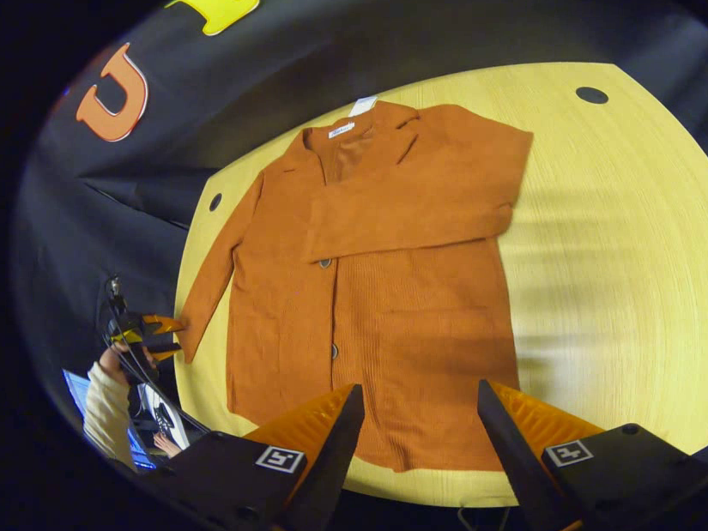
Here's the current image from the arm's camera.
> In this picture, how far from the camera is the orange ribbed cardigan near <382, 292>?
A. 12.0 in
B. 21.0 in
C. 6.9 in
A. 12.0 in
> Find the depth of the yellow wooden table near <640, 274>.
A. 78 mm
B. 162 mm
B. 162 mm
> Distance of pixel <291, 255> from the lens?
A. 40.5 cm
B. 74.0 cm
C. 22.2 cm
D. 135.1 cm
A. 40.5 cm
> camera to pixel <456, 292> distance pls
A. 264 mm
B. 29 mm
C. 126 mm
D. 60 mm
A. 264 mm
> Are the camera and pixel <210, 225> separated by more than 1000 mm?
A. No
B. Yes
A. No
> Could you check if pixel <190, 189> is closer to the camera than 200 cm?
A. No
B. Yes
B. Yes
